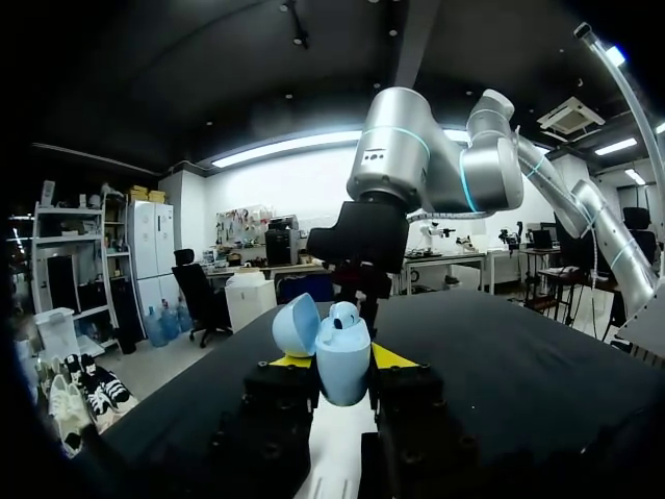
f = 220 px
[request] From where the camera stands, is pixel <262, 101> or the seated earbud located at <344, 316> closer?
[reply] seated earbud located at <344, 316>
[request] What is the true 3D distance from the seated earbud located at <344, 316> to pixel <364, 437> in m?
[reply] 0.10
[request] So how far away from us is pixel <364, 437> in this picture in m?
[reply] 0.11
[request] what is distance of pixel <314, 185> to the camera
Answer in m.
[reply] 3.23
